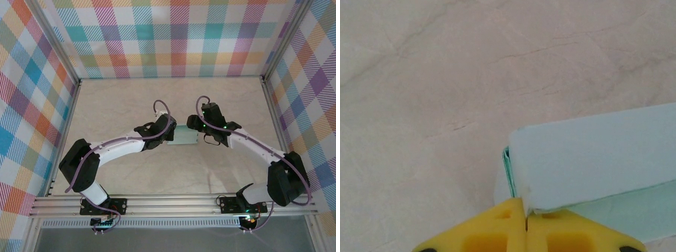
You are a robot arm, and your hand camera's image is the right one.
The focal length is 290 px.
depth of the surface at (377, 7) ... 222 mm.
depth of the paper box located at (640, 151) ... 95 mm.
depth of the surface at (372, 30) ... 218 mm.
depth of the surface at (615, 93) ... 223 mm.
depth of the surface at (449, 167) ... 200 mm.
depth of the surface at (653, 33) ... 239 mm.
